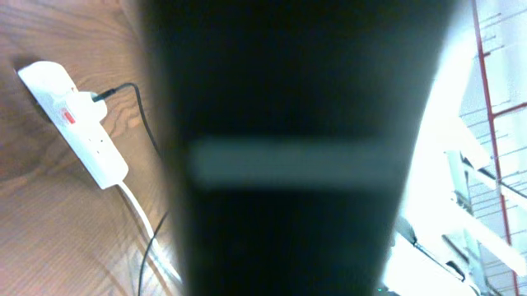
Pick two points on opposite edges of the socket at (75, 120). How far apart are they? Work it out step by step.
Physical size ≈ 7.6 cm
Opposite edges: (60, 132), (103, 101)
Apparent size = √((103 − 60)² + (132 − 101)²) = 53 px
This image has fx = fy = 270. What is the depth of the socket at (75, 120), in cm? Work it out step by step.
Distance from the camera = focal length × physical size / apparent size = 270 × 7.6 / 53 = 38.7 cm
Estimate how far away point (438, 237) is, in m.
3.401
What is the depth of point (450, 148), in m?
2.990
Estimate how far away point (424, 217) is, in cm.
337.3
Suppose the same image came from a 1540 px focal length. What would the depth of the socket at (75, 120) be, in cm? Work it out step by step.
Distance from the camera = focal length × physical size / apparent size = 1540 × 7.6 / 53 = 220.8 cm
